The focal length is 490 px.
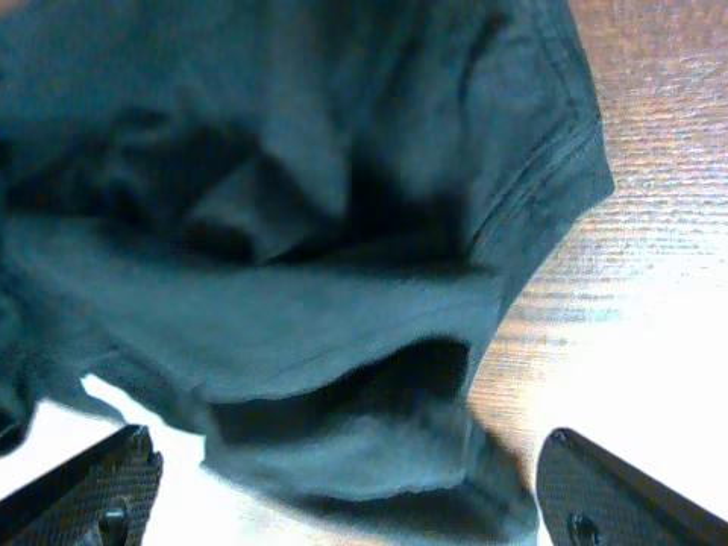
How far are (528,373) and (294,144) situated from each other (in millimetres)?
125

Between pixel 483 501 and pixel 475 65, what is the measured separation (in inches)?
6.46

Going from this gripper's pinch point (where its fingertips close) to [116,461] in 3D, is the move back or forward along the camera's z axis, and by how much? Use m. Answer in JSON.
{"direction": "back", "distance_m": 0.018}

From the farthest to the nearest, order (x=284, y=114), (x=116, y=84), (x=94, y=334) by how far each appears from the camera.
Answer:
(x=94, y=334)
(x=116, y=84)
(x=284, y=114)

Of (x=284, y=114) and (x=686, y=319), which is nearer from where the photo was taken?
(x=284, y=114)

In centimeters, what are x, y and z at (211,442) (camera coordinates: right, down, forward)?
(-6.3, 6.9, 20.0)

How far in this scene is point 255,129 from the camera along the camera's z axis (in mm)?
176

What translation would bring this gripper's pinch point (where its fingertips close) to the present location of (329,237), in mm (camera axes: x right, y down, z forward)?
(-8, -46, 64)

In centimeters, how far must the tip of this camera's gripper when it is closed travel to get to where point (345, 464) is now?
8.7

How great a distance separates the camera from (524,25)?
147mm

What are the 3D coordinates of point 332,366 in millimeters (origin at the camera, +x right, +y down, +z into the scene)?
(-11, 32, 168)

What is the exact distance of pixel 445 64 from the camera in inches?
6.27

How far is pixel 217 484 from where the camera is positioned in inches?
11.01

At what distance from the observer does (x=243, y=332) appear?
15.2 cm

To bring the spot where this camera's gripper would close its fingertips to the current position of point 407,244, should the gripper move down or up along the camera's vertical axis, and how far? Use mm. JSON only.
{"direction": "up", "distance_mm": 44}

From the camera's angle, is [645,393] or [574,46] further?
[645,393]

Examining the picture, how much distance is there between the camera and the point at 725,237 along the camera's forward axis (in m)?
0.159

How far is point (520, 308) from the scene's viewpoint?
188 mm

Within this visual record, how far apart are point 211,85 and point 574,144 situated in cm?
12.6

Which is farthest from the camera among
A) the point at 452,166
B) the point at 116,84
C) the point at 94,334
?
the point at 94,334

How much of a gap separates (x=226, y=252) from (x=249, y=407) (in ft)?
0.224

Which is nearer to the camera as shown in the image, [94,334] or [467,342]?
[467,342]

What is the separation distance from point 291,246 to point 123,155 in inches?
3.58

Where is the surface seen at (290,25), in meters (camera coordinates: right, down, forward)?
(-0.023, -0.077, 0.151)

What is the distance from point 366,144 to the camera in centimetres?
16.6

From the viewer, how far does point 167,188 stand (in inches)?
7.13
